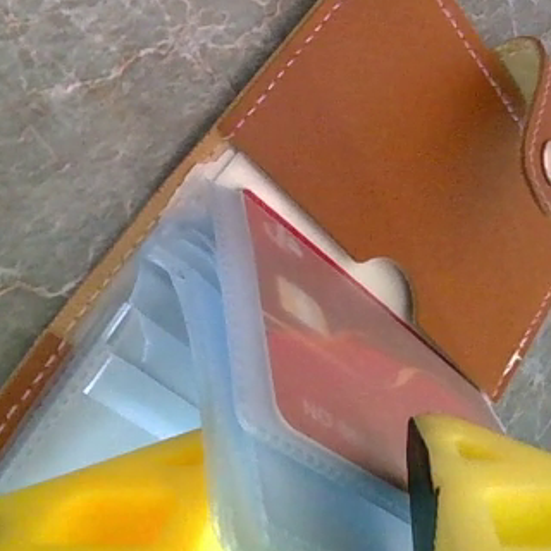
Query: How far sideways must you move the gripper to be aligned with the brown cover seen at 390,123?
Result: right by 0.013 m
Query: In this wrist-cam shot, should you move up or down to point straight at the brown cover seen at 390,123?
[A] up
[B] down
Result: A
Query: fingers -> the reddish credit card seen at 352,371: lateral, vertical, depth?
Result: right by 0.004 m / up by 0.000 m / forward by 0.017 m
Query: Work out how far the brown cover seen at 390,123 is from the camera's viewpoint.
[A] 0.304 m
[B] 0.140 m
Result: B
